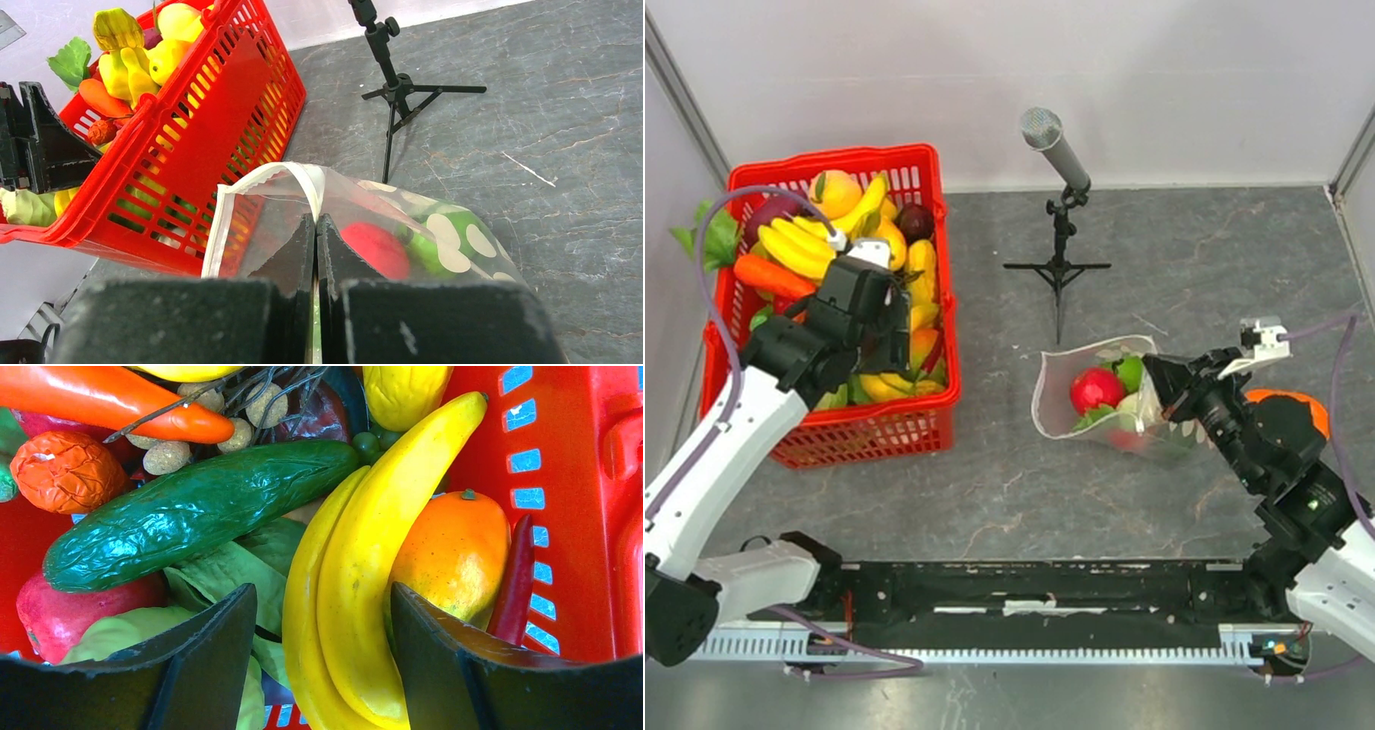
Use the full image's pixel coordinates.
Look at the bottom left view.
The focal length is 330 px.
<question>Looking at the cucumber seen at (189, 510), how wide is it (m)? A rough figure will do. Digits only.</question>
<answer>0.04</answer>
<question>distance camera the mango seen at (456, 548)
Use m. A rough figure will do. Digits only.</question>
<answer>0.13</answer>
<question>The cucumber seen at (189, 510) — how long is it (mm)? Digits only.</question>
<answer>166</answer>
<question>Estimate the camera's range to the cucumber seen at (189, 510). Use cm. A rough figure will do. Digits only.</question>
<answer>16</answer>
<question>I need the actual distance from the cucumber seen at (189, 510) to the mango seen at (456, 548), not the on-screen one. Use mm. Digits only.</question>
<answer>123</answer>
